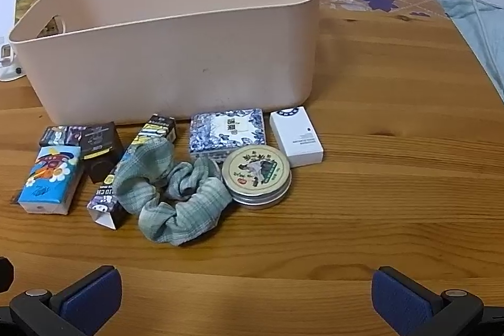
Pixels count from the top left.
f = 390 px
To centre the scrunchie in the next shot, should the wrist yaw left or right?
Options: left | right
Answer:
left
When the scrunchie is dragged toward the photo's centre, which side of it leads, right or left?
Options: right | left
Answer:
right
